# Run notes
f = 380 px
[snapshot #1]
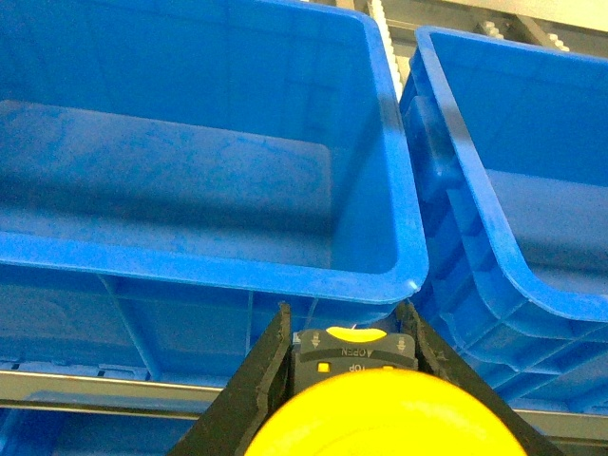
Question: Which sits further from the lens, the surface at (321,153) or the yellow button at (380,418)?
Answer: surface at (321,153)

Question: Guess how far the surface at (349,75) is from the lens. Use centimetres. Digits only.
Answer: 39.0

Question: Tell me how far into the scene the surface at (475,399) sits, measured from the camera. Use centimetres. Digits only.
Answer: 6.8

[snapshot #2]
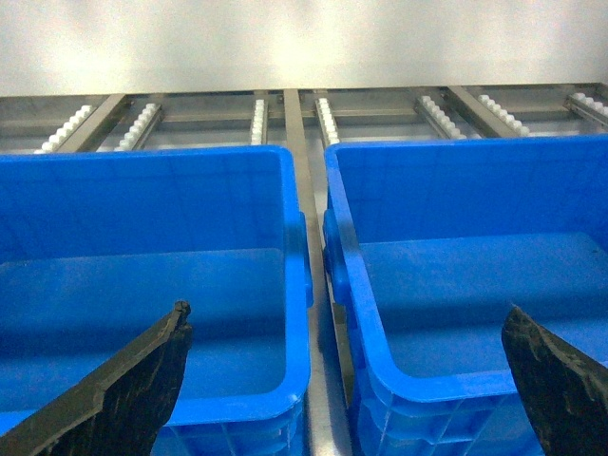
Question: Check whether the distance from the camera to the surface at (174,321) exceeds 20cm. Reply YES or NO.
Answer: NO

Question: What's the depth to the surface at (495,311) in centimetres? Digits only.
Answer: 47.5

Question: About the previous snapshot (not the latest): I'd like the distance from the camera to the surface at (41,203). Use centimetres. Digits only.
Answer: 37.1

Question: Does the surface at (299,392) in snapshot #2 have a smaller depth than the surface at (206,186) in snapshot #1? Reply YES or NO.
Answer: YES

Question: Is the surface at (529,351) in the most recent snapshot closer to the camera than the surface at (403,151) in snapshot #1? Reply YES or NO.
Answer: YES

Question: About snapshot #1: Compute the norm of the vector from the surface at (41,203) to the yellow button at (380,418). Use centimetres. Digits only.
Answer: 41.9

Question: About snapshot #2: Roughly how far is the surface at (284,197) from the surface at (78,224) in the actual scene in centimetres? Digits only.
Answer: 30.3

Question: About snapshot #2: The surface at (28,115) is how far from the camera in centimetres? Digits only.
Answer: 102.8

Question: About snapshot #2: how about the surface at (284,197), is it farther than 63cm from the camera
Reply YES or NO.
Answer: NO

